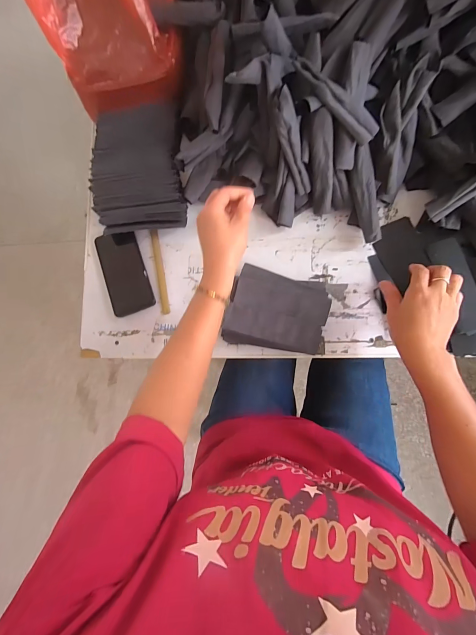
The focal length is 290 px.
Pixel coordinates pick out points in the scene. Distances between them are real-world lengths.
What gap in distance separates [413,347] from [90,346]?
53.1 cm

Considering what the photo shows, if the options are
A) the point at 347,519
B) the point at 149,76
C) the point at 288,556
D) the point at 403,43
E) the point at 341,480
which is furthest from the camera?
the point at 149,76

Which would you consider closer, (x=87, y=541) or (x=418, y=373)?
(x=87, y=541)

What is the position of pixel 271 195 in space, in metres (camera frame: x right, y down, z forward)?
(0.058, -0.211, 0.502)

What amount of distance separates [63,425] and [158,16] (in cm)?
144.3

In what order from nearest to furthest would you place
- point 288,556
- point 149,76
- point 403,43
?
1. point 288,556
2. point 403,43
3. point 149,76

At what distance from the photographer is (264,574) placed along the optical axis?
21.8 cm

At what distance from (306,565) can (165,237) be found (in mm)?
513

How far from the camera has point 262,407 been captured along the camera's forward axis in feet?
1.862

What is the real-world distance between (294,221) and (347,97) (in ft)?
0.616

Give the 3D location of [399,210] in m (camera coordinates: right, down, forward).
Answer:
(0.284, -0.187, 0.511)

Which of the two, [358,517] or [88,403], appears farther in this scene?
[88,403]

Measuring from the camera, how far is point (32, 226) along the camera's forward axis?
5.994 feet

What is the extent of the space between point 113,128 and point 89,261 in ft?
0.825

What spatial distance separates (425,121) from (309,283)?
299 millimetres

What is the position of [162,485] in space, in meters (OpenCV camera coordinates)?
(-0.077, 0.171, 0.296)

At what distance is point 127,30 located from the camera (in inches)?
17.45

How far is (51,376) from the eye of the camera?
1348mm

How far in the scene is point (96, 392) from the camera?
1338mm

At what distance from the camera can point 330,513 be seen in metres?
0.274

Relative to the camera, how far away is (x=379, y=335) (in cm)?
49.0

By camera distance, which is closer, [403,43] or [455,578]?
[455,578]

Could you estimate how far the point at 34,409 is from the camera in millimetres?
1316
